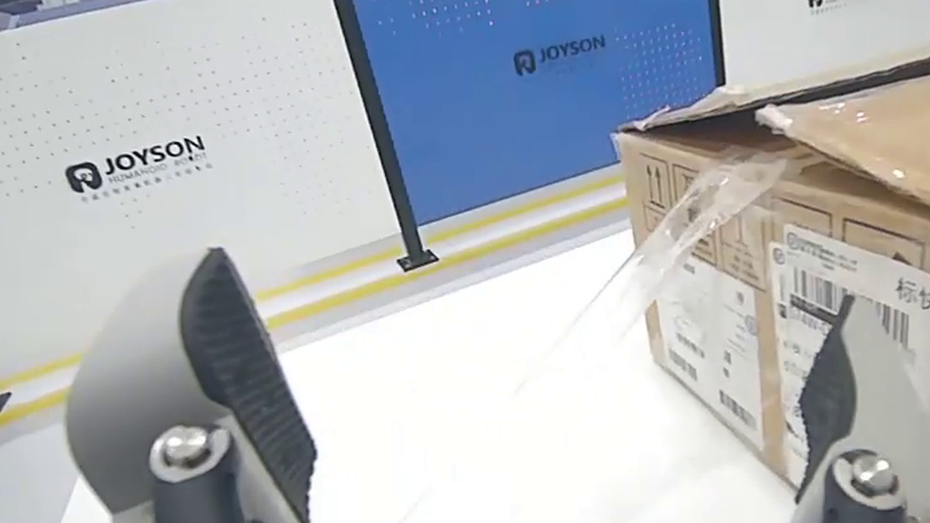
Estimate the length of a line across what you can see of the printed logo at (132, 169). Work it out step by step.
Real size ≈ 41.6 cm
Edges: (67, 185), (205, 152)
Size in pixels = √((205 - 67)² + (185 - 152)²) = 142 px
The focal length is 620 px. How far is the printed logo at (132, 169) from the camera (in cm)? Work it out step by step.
Depth = focal length · real size / size in pixels = 620 · 41.6 / 142 = 181.6 cm
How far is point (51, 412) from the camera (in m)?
1.820
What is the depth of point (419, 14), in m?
2.130
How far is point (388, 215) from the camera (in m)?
2.312
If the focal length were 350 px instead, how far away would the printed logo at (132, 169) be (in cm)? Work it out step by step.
Depth = focal length · real size / size in pixels = 350 · 41.6 / 142 = 102.5 cm
